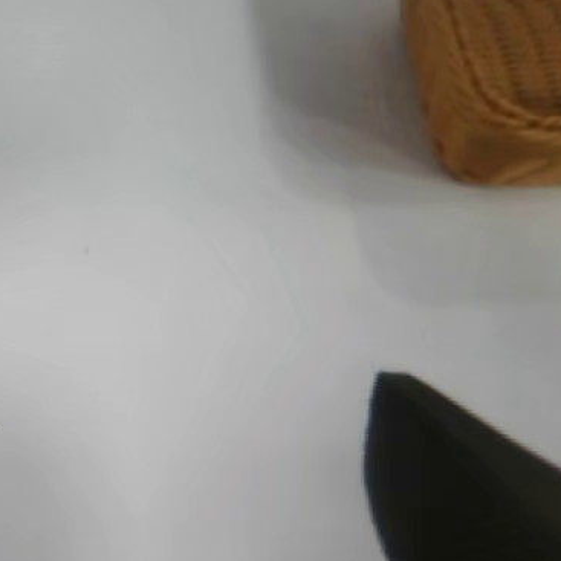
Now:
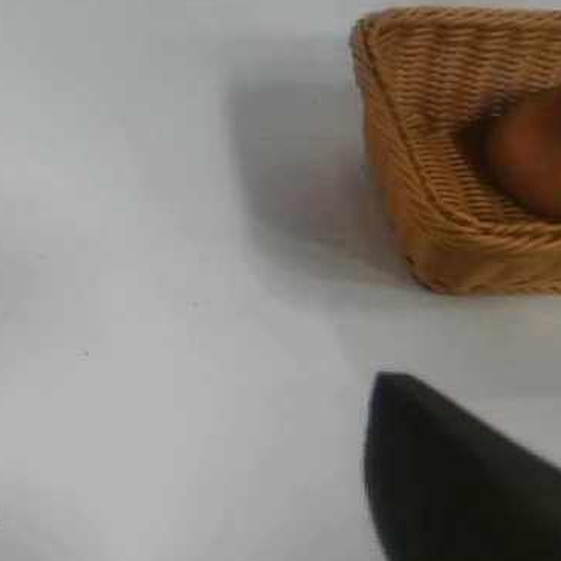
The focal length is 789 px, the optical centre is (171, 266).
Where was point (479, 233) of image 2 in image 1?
[525, 126]
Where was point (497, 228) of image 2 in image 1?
[546, 120]
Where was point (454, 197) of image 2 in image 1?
[496, 73]
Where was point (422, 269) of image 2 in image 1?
[453, 158]
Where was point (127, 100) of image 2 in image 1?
out of view
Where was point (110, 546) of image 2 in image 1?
[110, 452]
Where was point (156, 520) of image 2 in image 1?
[157, 426]
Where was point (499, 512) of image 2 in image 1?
on the gripper
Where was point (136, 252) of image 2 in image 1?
[141, 132]
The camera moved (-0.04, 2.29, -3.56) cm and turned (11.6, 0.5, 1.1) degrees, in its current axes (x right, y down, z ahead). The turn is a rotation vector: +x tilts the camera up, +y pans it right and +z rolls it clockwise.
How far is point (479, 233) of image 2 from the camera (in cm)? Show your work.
Match in image 1: (525, 126)
Lens distortion: small
Corrected for the turn = (525, 126) rotated by (-11.6, -0.5, -1.1) degrees = (510, 281)
Shift in y = 281 - 233 = 48 px
Pixels from centre = 281 - 266 = 15 px
Depth = (focal length × move down - pixels from centre × move ahead) / shift = (789 × 2.29 - 15 × (-3.56)) / 48 = (1806.81 - (-53.4)) / 48 = 1860.21 / 48 = 38.8 cm
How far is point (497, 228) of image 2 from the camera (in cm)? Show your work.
Match in image 1: (546, 120)
Lens distortion: small
Corrected for the turn = (546, 120) rotated by (-11.6, -0.5, -1.1) degrees = (530, 275)
Shift in y = 275 - 228 = 47 px
Pixels from centre = 275 - 266 = 9 px
Depth = (focal length × move down - pixels from centre × move ahead) / shift = (789 × 2.29 - 9 × (-3.56)) / 47 = (1806.81 - (-32.04)) / 47 = 1838.85 / 47 = 39.1 cm
